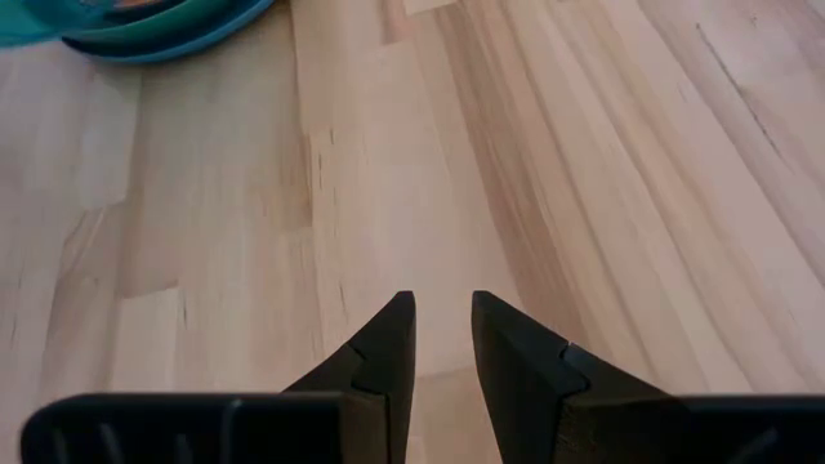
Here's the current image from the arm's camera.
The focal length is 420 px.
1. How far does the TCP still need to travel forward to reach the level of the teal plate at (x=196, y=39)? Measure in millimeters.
267 mm
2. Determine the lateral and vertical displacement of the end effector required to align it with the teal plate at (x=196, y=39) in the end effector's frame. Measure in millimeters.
left: 181 mm, up: 85 mm
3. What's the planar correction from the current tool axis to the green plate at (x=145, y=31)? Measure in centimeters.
left: 21.6 cm, up: 9.0 cm
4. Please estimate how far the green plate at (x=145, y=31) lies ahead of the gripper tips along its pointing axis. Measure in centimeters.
26.0 cm
